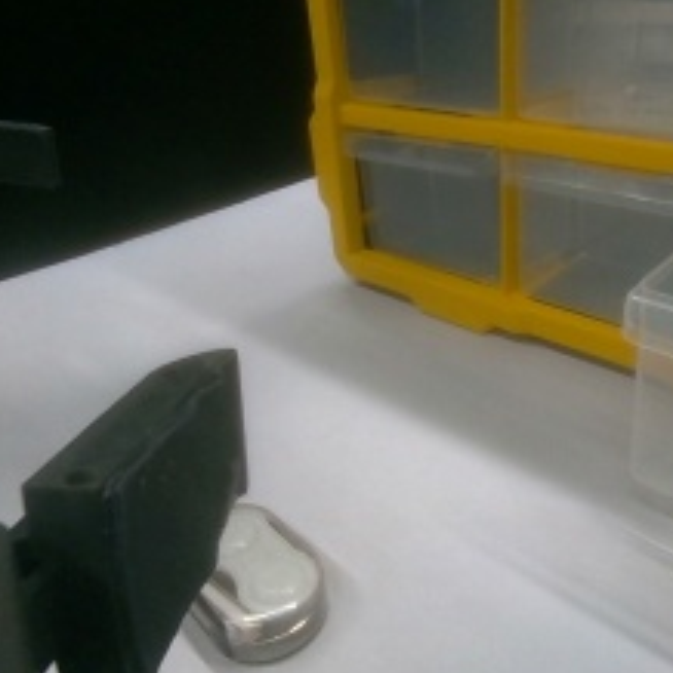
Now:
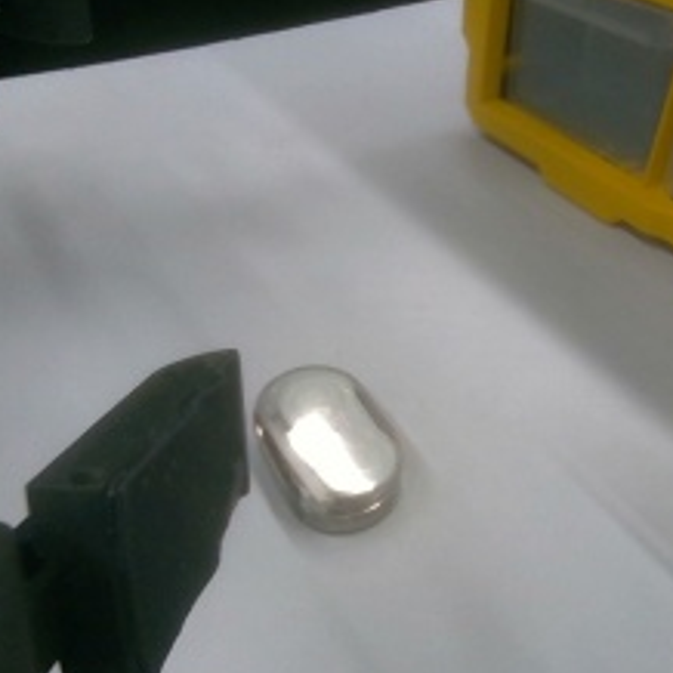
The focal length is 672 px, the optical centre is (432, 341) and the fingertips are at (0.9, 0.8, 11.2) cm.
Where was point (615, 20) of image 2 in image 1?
[445, 163]
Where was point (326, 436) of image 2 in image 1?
[244, 568]
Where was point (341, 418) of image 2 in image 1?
[256, 548]
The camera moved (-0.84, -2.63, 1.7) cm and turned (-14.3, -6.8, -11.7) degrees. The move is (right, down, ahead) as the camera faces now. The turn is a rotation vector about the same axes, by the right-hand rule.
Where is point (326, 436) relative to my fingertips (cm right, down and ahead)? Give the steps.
In image 1: (244, 568)
Lens distortion: small
With the camera's turn undone = (244, 568) rotated by (14.3, 6.8, 11.7) degrees = (311, 358)
Parallax in y = 358 - 436 = -78 px
Pixels from centre = 358 - 341 = 17 px
Depth = (focal length * move down - pixels from centre * move ahead) / parallax = (672 * (-2.63) - 17 * 1.7) / (-78) = (-1767.36 - 28.9) / (-78) = -1796.26 / (-78) = 23.0 cm
Right of the camera = (x - centre x) * depth / focal length = (326 - 432) * 23.0 / 672 = -3.6 cm
Down from the camera = (y - centre y) * depth / focal length = (436 - 341) * 23.0 / 672 = 3.3 cm
Offset = (right, down, depth) - fingertips = (-3.6, 3.3, 23.0) - (0.9, 0.8, 11.2) = (-4.5, 2.5, 11.8) cm
Would closing now pinch that exact spot? no
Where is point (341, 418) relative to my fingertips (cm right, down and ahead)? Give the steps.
In image 1: (256, 548)
Lens distortion: small
With the camera's turn undone = (256, 548) rotated by (14.3, 6.8, 11.7) degrees = (325, 343)
Parallax in y = 343 - 418 = -75 px
Pixels from centre = 343 - 341 = 2 px
Depth = (focal length * move down - pixels from centre * move ahead) / parallax = (672 * (-2.63) - 2 * 1.7) / (-75) = (-1767.36 - 3.4) / (-75) = -1770.76 / (-75) = 23.6 cm
Right of the camera = (x - centre x) * depth / focal length = (341 - 432) * 23.6 / 672 = -3.2 cm
Down from the camera = (y - centre y) * depth / focal length = (418 - 341) * 23.6 / 672 = 2.7 cm
Offset = (right, down, depth) - fingertips = (-3.2, 2.7, 23.6) - (0.9, 0.8, 11.2) = (-4.1, 1.9, 12.4) cm
Would closing now pinch that exact spot? no
